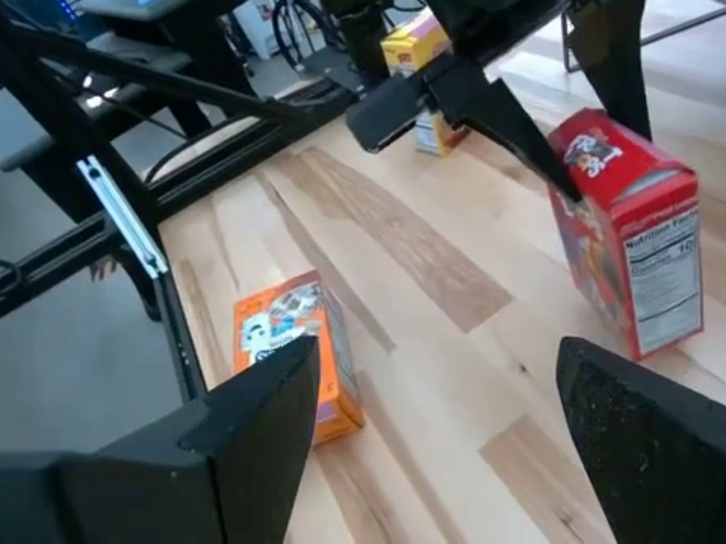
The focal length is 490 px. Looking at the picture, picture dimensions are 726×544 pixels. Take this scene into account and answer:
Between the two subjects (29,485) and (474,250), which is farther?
(474,250)

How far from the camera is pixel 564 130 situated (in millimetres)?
240

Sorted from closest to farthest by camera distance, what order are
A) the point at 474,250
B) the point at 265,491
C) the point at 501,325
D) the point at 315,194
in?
the point at 265,491
the point at 501,325
the point at 474,250
the point at 315,194

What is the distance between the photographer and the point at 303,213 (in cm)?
52.5

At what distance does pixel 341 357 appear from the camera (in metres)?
0.338

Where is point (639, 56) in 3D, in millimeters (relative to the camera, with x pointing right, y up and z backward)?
(127, 99, -215)

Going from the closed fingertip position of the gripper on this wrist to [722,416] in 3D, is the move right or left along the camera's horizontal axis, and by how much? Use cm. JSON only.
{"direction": "right", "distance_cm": 3.3}

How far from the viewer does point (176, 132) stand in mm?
775

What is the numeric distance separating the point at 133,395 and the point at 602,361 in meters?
1.859

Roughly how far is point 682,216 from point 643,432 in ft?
0.555

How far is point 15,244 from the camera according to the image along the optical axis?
2.649 m

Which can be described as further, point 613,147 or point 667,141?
point 667,141

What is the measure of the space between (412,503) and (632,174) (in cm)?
20.7

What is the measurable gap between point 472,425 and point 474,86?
0.194 metres

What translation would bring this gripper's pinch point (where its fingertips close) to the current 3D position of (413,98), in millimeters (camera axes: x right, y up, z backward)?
(5, 96, -109)

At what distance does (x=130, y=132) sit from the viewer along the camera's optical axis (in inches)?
35.06

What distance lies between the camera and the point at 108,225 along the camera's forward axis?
612 millimetres

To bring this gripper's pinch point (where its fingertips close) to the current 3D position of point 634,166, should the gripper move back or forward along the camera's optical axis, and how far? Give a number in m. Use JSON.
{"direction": "forward", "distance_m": 0.098}

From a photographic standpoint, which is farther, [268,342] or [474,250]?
[474,250]

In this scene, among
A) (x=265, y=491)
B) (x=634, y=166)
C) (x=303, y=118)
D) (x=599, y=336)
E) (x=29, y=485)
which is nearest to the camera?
(x=29, y=485)

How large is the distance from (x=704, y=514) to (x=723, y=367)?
0.852 feet

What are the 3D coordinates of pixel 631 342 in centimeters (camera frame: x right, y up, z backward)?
(14.6, -3.8, -25.5)

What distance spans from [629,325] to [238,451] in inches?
9.41

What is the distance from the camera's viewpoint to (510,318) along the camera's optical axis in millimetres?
340

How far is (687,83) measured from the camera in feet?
1.479

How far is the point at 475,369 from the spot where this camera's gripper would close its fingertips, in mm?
225

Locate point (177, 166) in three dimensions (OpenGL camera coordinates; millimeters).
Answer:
(-247, 141, -672)
